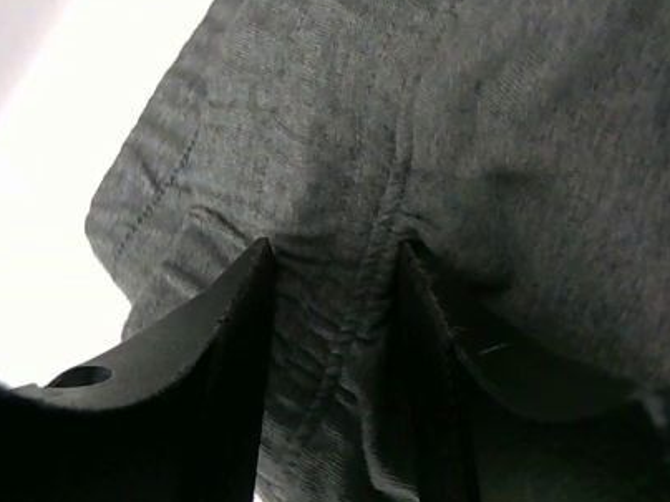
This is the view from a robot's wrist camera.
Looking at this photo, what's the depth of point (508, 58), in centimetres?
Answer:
Depth: 12.6 cm.
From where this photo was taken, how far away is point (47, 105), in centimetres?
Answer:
I'd estimate 24.4 cm.
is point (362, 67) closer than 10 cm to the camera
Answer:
no
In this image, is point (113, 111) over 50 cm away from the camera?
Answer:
no
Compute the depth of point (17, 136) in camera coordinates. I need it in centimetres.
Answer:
25.3 cm from the camera.
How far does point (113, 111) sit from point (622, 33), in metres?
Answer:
Best guess: 0.174 m.
